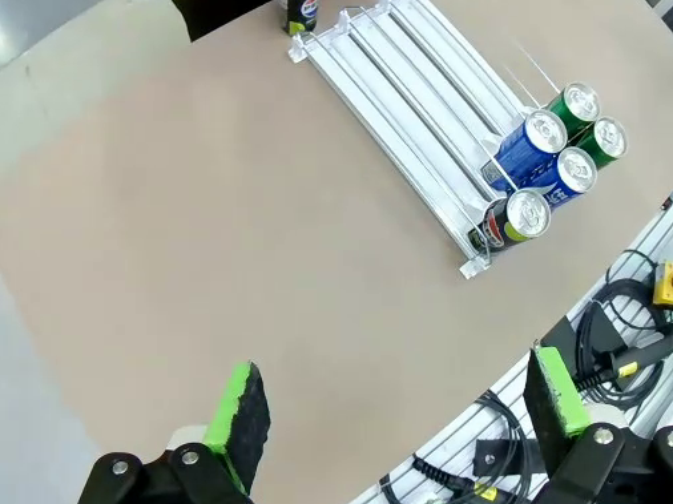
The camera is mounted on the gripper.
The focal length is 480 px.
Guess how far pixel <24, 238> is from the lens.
531mm.
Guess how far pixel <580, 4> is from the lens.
704mm.
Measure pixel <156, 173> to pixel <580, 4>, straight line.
756mm.
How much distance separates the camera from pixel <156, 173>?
566mm.
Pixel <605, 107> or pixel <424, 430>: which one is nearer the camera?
Pixel <424, 430>.
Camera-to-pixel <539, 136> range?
477mm.
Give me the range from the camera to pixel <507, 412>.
674mm.
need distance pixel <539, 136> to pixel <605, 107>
302mm.
